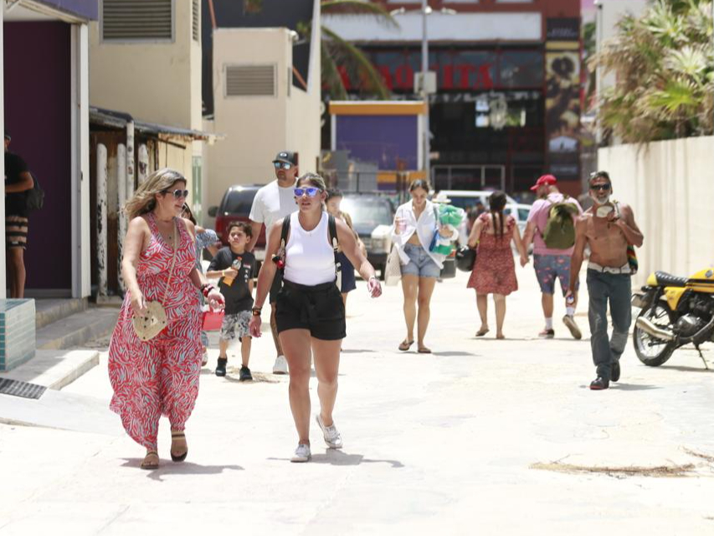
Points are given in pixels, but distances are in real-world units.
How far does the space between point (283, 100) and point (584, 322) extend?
813 inches

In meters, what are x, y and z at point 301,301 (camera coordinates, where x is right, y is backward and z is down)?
(-0.33, -8.80, 0.21)

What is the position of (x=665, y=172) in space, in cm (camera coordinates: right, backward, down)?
(440, -2074, -135)

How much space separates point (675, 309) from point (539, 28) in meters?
59.8

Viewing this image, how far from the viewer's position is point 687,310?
1325 cm

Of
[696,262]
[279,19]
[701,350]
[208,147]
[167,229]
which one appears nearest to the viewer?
[167,229]

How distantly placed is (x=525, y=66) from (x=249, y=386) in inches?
2459

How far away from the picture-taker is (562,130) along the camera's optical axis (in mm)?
72873

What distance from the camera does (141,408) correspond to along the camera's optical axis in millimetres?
8524

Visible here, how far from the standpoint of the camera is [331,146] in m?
46.8

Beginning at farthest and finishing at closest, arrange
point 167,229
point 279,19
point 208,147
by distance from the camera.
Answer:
1. point 279,19
2. point 208,147
3. point 167,229

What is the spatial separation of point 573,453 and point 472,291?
615 inches

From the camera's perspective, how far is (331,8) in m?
52.4

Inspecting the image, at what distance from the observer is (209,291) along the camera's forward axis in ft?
28.2

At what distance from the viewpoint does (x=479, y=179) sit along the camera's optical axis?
75.9 metres

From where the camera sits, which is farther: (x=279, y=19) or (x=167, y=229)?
(x=279, y=19)

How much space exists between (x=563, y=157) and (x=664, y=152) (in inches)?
2076

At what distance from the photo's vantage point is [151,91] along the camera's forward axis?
24.2m

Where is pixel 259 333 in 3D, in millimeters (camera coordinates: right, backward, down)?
(-613, -9090, 411)

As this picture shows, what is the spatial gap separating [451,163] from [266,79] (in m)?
39.6

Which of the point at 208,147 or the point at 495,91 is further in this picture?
the point at 495,91

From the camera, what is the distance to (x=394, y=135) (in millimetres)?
46633

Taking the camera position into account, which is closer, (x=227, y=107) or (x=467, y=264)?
(x=467, y=264)
